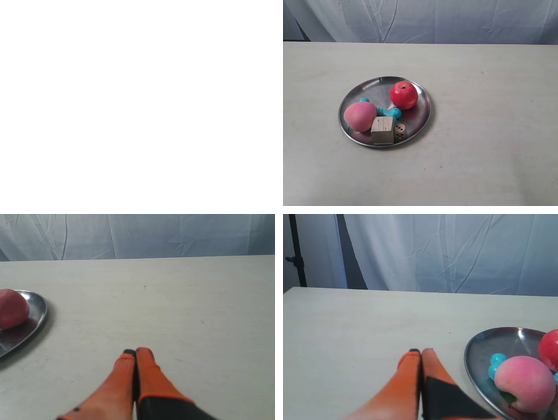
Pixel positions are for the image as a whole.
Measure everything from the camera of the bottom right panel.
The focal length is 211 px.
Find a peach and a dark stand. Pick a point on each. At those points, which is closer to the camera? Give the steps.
Peach: at (524, 383), depth ~ 27.7 cm
Dark stand: at (295, 252), depth ~ 58.6 cm
Depths: 27.7 < 58.6
Answer: peach
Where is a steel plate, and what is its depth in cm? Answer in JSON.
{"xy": [476, 347], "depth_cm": 41.3}
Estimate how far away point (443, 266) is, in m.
0.80
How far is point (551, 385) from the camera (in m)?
0.27
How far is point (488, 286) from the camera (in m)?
0.83
